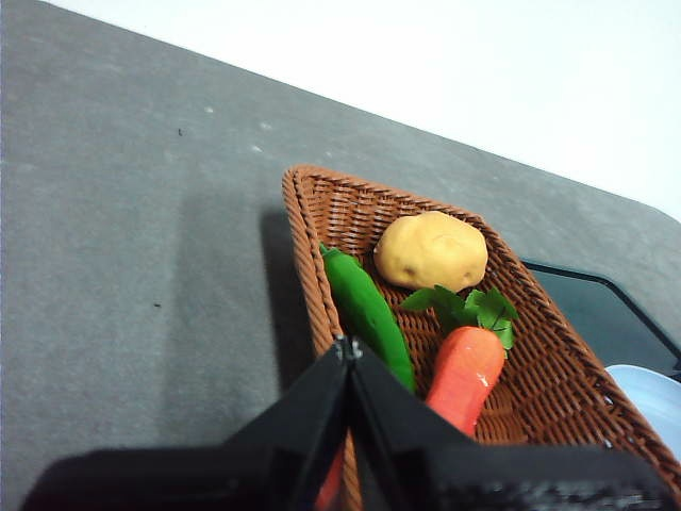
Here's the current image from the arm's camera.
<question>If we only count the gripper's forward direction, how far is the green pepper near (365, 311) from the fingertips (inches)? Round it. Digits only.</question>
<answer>6</answer>
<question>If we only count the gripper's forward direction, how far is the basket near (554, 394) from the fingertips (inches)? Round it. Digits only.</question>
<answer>6</answer>
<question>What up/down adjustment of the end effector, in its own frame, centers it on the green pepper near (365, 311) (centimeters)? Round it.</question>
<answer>down by 6</answer>
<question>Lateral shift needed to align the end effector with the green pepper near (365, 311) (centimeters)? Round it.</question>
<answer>right by 1</answer>
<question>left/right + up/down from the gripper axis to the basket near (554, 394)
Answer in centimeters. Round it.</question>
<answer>right by 13 / down by 12</answer>
